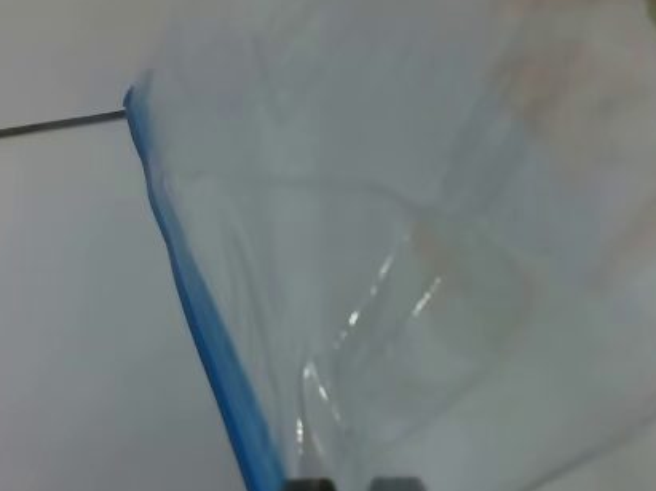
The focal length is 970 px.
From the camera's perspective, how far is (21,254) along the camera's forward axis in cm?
70.6

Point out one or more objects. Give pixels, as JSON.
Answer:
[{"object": "blue zipper strip", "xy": [209, 348]}]

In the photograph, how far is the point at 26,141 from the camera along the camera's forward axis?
2.238 feet

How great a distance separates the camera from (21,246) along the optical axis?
70.4cm

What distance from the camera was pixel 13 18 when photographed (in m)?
0.61

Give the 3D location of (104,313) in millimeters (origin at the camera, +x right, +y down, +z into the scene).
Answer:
(-171, 52, 743)

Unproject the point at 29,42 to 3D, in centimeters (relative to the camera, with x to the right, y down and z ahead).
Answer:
(-18.9, -12.8, 62.7)

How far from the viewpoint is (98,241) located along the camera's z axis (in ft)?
2.35

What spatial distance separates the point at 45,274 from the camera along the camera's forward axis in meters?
0.72

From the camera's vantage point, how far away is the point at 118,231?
71.9 centimetres

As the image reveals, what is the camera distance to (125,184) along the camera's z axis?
70.7 centimetres
